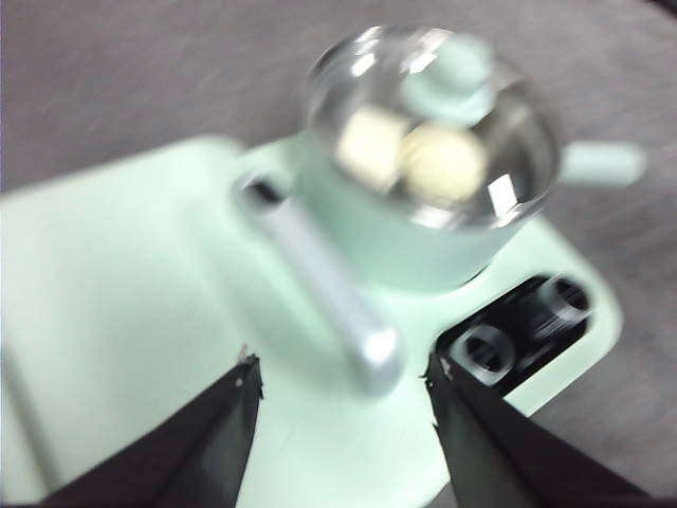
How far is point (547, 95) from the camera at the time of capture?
1.838ft

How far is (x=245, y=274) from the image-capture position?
268 mm

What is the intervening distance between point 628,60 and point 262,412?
662 millimetres

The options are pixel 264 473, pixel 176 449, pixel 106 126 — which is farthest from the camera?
pixel 106 126

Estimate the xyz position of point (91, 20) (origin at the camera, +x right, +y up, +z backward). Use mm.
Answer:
(-257, 236, -487)

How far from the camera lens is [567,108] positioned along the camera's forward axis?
0.553 meters

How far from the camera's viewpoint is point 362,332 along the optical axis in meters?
0.226

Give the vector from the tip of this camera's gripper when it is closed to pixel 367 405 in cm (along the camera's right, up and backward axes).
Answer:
(1.0, -4.6, -11.8)

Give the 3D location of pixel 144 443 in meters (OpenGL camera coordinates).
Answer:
(-0.034, -0.032, -0.082)

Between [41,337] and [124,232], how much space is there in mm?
67

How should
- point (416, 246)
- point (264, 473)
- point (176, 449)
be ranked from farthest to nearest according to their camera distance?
point (416, 246) → point (264, 473) → point (176, 449)

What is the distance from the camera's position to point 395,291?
31.9cm

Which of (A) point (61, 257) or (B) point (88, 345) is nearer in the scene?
(B) point (88, 345)

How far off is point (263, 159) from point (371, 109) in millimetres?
90

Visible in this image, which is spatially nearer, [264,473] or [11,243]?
[264,473]

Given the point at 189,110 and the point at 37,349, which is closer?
the point at 37,349

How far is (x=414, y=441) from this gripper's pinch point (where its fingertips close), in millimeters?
134

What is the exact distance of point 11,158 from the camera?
384 mm

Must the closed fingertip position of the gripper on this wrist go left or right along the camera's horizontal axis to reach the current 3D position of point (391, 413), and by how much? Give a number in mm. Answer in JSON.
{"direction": "right", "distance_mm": 22}

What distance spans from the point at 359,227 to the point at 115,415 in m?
0.154

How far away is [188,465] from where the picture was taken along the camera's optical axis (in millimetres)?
79

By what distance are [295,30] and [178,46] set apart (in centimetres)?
13.1

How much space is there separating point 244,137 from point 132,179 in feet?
0.557

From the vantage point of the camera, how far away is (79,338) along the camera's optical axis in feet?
0.769

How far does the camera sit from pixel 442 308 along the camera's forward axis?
320mm

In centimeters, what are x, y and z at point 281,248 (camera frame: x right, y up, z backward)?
(-3.3, 0.3, -24.8)

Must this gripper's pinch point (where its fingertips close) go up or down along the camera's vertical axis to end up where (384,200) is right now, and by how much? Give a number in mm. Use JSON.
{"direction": "up", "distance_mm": 58}
